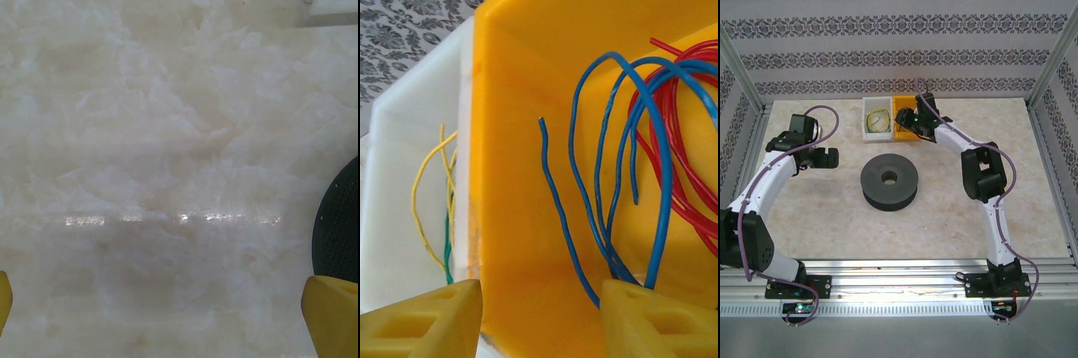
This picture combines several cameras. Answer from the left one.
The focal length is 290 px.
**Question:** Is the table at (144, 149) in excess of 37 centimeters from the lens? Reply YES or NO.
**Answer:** NO

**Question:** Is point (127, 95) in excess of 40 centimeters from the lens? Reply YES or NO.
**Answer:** NO

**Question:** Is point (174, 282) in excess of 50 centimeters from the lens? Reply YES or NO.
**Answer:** NO

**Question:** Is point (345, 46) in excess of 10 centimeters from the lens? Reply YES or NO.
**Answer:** YES

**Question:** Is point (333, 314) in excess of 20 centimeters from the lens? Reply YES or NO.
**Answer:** NO

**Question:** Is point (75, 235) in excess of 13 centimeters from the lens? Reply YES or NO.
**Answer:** YES

